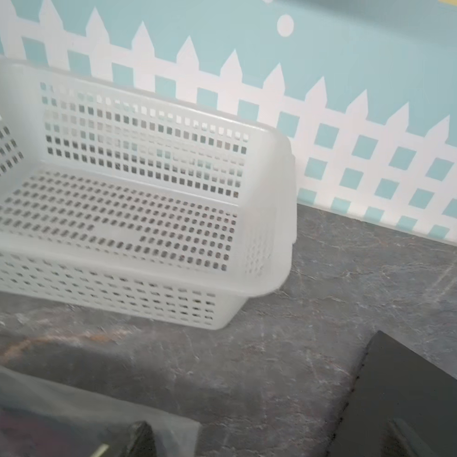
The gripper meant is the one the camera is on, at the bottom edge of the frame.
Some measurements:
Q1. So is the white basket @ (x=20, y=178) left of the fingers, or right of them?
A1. Left

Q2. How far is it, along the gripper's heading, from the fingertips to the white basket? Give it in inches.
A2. ~12.5 inches

